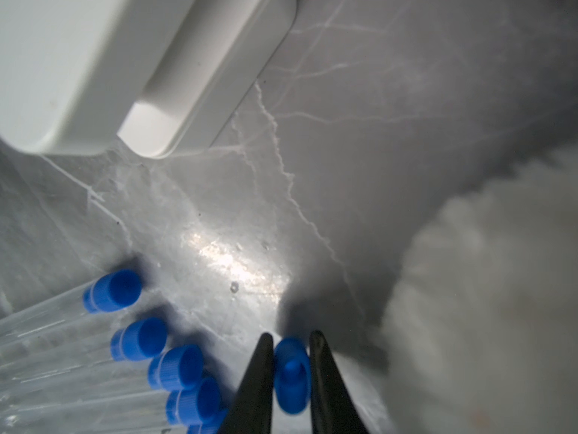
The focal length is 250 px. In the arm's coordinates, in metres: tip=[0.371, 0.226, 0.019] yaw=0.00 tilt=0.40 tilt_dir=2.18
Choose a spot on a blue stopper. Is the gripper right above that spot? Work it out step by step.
Blue stopper: pixel (291, 378)
Spot straight below the gripper: (286, 347)
Gap right in the picture ≈ 0.003 m
Gap up in the picture ≈ -0.009 m
Picture right, in the arm's axes = (cos(yaw), sin(yaw)) = (cos(0.00), sin(0.00)) = (1.000, 0.000)
Picture up, in the arm's axes = (-sin(yaw), cos(yaw)) = (0.000, 1.000)
Move = gap right × picture right + gap up × picture up = 0.003 × (1.000, 0.000) + (-0.009) × (0.000, 1.000) = (0.003, -0.009) m
New position = tip + move = (0.371, 0.226) + (0.003, -0.009) = (0.374, 0.217) m
Length of the move = √(0.003² + (-0.009)²) = 0.009 m
Lined up (within 0.02 m)? 0.009 < 0.02, so yes
